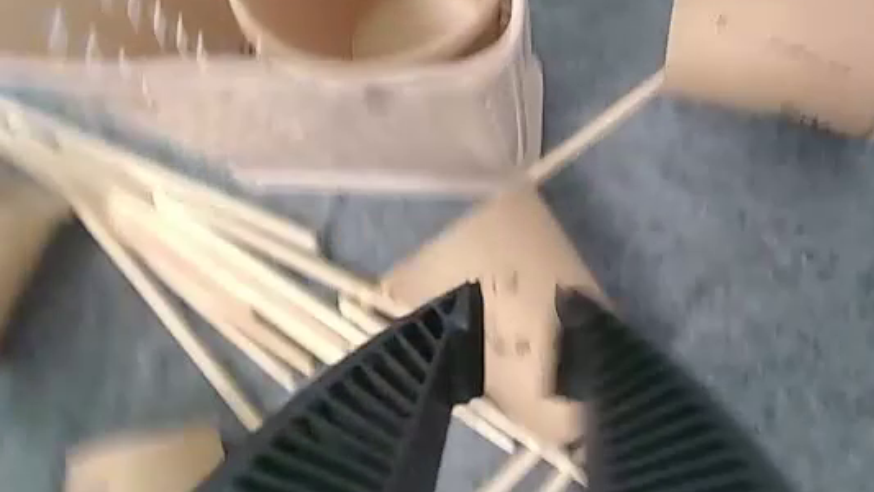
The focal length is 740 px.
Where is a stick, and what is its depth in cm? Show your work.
Position in the image: (646, 89)
Opposite edges: (529, 179), (662, 78)
Apparent size = √((662 - 529)² + (179 - 78)²) = 167 px
Actual size ≈ 7.4 cm
Depth = focal length · actual size / apparent size = 740 · 7.4 / 167 = 32.8 cm
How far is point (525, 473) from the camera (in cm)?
30.7
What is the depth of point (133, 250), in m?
0.343
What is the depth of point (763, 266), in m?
0.314
